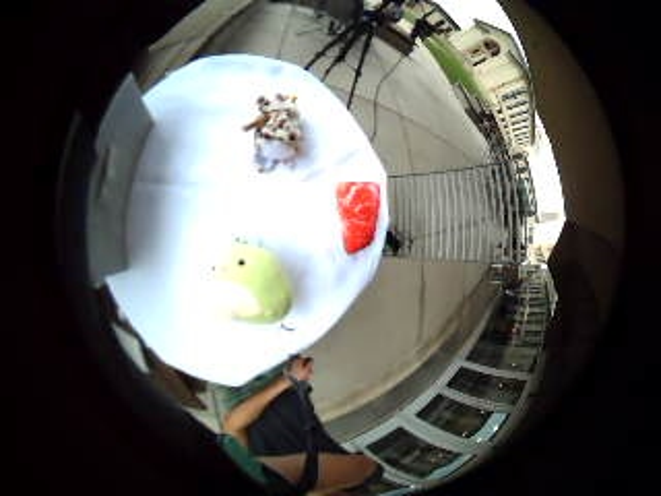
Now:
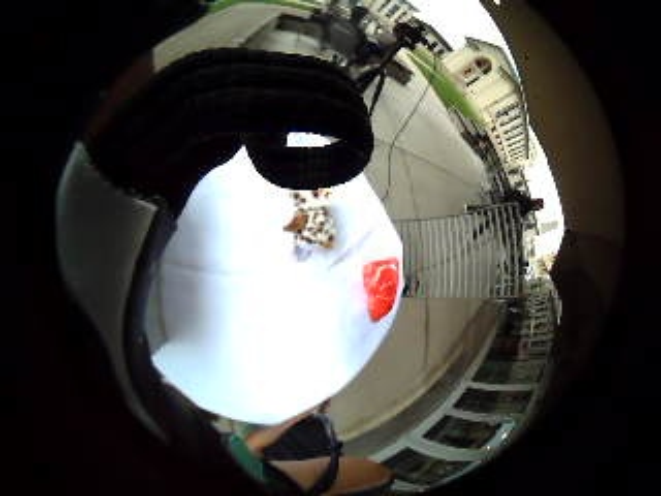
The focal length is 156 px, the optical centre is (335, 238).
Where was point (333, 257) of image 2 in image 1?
[303, 173]
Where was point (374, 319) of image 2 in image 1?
[350, 250]
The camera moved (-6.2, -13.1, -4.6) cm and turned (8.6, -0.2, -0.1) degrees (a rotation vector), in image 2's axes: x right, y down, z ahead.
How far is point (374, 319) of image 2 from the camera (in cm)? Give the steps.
Match in image 1: (350, 250)
Lens distortion: too large to triangulate
Depth ≈ 36.6 cm
